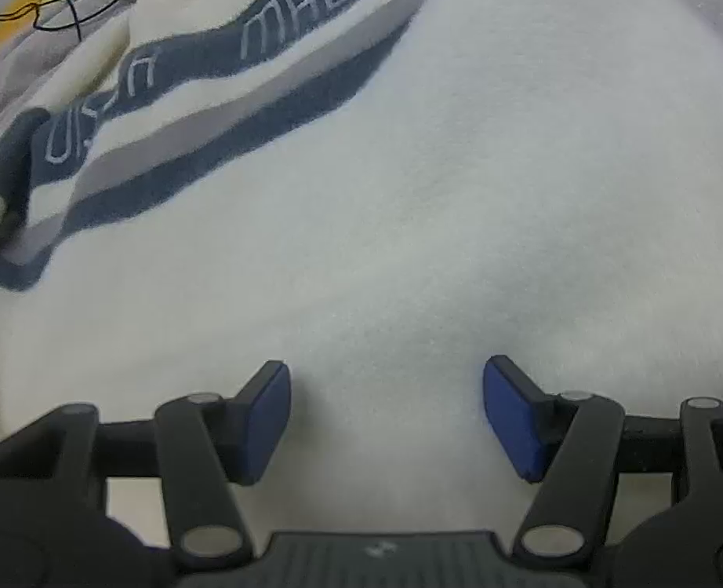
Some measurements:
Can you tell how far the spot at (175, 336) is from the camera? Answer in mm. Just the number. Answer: 243
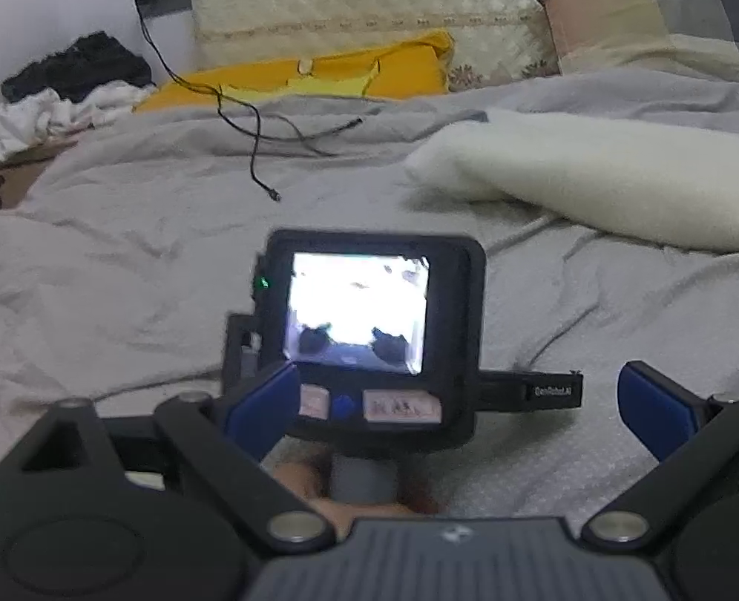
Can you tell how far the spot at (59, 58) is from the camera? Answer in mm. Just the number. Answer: 1138
